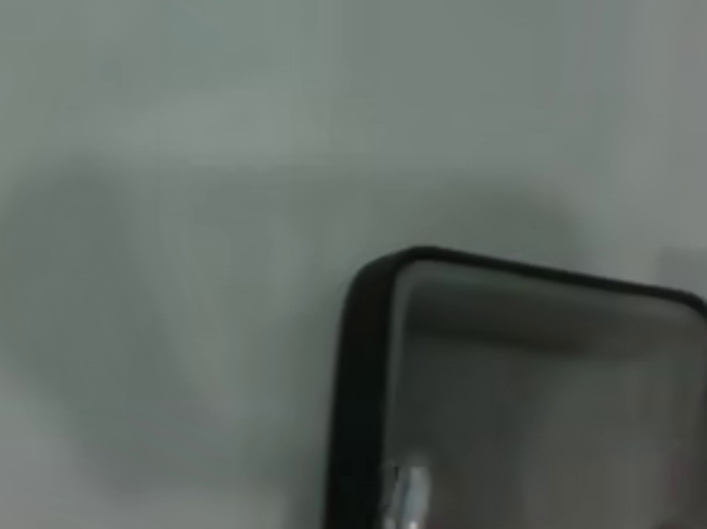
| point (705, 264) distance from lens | 11 inches. |
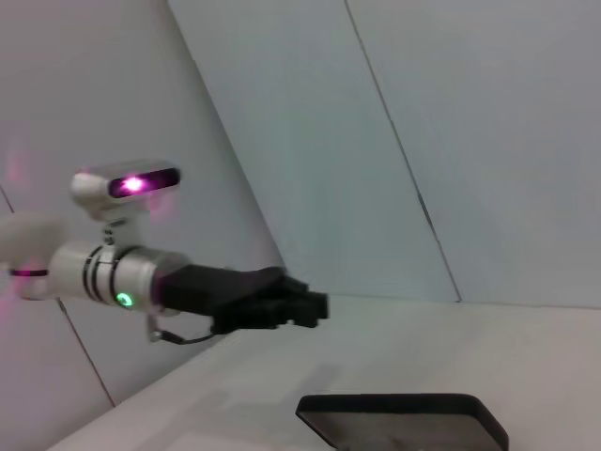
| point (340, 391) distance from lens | 26 inches. |
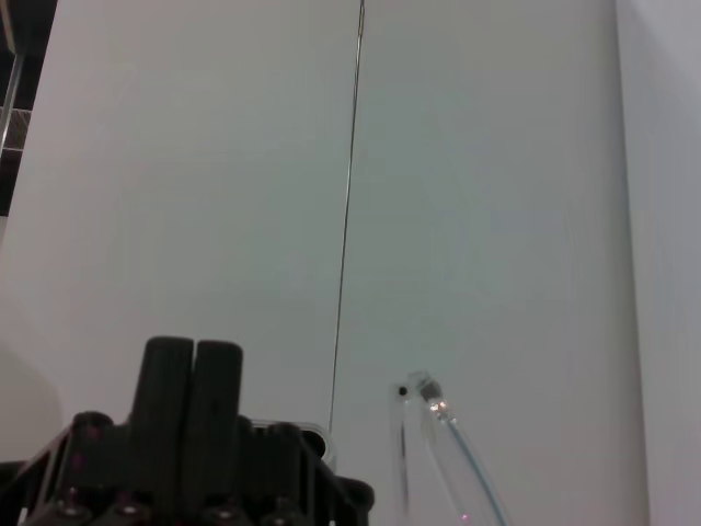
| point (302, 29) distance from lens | 28 inches. |
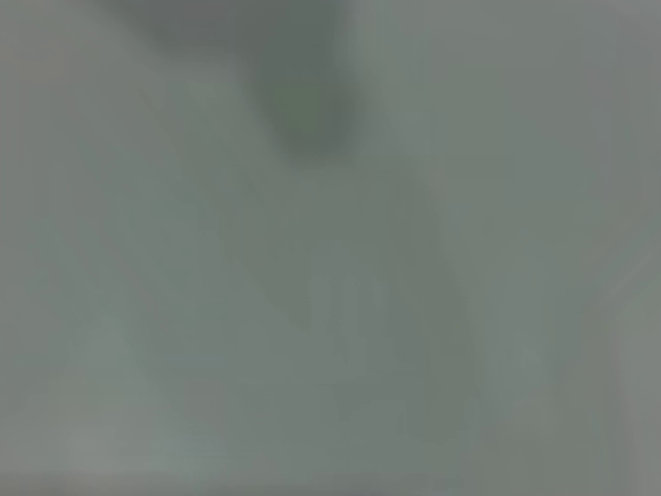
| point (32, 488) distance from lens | 8 inches. |
